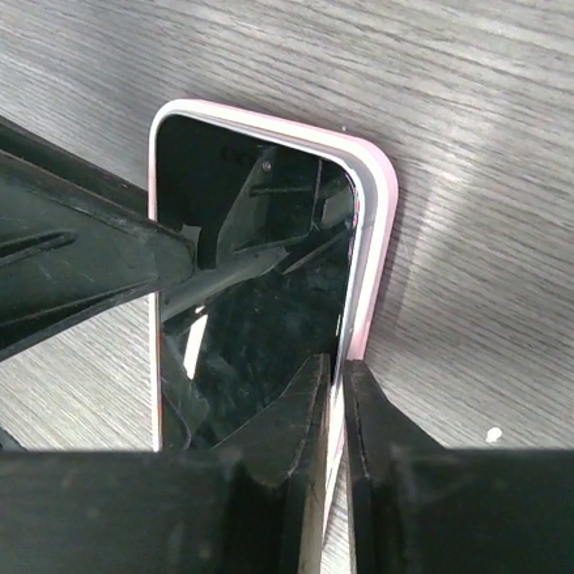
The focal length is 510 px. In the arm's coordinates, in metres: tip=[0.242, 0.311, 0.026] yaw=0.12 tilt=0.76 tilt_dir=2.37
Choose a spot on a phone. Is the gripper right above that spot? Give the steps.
Phone: at (283, 204)
Going straight down, the gripper lands at: (334, 371)
Gap right in the picture ≈ -0.019 m
Gap up in the picture ≈ 0.047 m
Picture right, in the arm's axes = (cos(yaw), sin(yaw)) = (cos(0.12), sin(0.12)) = (0.993, 0.120)
Picture up, in the arm's axes = (-sin(yaw), cos(yaw)) = (-0.120, 0.993)
Move = gap right · picture right + gap up · picture up = -0.019 · (0.993, 0.120) + 0.047 · (-0.120, 0.993) = (-0.025, 0.044) m
Target = tip + move = (0.242, 0.311) + (-0.025, 0.044) = (0.217, 0.355) m
Length of the move = √((-0.025)² + 0.044²) = 0.051 m
Lined up (within 0.02 m)? 0.051 ≥ 0.02, so no
